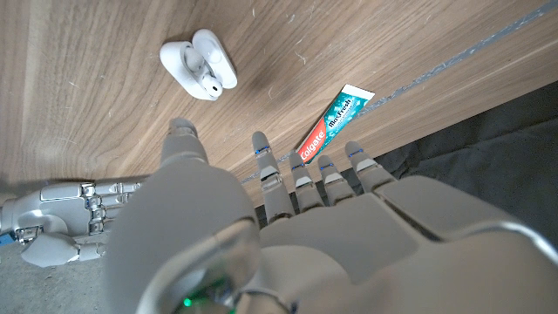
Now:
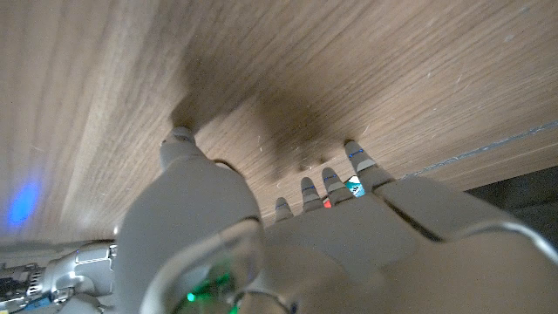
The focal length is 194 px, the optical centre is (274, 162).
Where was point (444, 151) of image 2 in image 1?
[434, 49]
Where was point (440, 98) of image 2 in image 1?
out of view
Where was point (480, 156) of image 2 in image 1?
[465, 66]
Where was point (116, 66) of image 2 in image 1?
out of view
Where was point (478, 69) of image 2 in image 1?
out of view
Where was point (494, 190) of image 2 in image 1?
[470, 125]
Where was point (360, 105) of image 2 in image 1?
out of view
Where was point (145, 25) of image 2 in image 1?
out of view
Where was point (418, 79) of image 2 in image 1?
out of view
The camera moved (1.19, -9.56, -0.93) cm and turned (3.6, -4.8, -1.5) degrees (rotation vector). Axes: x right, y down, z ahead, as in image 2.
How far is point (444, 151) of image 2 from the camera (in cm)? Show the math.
Match in image 1: (434, 49)
Lens distortion: small, but non-square pixels can throw off triangulation
Estimated depth ~ 24.0 cm
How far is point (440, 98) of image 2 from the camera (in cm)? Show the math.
Match in image 1: out of view, so can't triangulate
Estimated depth ~ 15.4 cm
